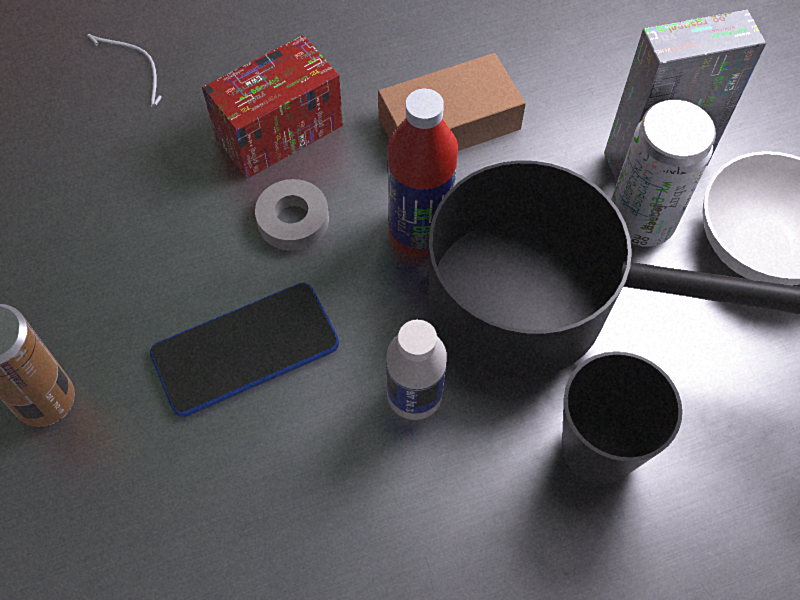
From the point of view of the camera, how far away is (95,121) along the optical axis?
996mm

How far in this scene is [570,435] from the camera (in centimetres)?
75.6

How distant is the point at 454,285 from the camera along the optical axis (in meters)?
0.90

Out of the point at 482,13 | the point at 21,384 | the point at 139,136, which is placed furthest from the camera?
the point at 482,13

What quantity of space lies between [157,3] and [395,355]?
54.4cm

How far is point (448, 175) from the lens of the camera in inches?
32.38

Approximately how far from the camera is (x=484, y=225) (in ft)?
3.06

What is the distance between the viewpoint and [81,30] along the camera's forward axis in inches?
41.50

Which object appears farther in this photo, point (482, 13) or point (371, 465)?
point (482, 13)

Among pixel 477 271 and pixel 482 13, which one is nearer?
pixel 477 271

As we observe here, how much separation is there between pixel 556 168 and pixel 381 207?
0.18 m

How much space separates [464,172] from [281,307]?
9.14 inches

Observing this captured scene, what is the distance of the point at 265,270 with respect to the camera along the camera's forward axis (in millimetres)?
915

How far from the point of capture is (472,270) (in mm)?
912

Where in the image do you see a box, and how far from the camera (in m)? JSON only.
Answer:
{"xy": [687, 73], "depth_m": 0.830}

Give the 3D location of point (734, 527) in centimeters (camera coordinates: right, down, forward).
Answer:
(27.5, 18.7, 80.4)

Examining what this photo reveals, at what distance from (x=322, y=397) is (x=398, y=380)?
0.10 meters

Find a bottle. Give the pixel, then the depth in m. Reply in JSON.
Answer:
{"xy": [419, 171], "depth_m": 0.805}

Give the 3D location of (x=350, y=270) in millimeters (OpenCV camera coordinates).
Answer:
(-46, -28, 916)
